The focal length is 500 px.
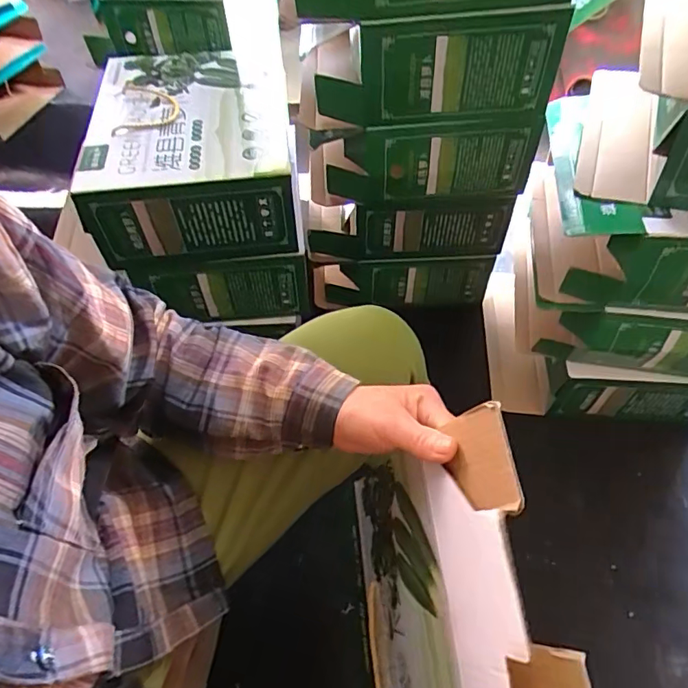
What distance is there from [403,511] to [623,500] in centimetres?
56.1

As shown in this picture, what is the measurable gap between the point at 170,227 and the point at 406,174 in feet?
1.224

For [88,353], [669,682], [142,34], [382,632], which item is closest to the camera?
[88,353]

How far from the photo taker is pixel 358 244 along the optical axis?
92.9cm

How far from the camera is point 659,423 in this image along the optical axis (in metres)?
0.889

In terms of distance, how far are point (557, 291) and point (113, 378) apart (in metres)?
0.620

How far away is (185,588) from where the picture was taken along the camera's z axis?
0.430 m

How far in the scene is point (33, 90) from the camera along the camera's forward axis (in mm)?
1598

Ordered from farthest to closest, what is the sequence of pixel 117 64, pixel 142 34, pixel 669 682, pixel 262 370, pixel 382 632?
pixel 142 34, pixel 117 64, pixel 669 682, pixel 382 632, pixel 262 370

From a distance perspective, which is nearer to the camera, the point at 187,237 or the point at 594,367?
the point at 187,237

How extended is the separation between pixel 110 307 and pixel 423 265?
0.709 metres

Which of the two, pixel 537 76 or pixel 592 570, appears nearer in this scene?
pixel 537 76

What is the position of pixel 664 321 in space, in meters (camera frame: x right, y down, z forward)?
(0.458, -0.032, 0.717)

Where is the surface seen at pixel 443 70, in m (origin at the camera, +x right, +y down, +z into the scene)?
(0.133, -0.365, 0.668)

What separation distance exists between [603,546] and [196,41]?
3.896 ft

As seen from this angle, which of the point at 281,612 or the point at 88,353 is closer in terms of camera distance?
the point at 88,353

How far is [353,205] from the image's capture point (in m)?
0.847

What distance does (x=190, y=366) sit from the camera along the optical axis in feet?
1.323

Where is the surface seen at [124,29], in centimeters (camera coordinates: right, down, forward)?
(-44.6, -63.9, 102.0)

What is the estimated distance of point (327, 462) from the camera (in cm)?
49.6

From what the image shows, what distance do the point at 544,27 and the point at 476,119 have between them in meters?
0.145

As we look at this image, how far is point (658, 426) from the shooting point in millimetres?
884

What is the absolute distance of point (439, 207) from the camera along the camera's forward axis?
0.854 meters
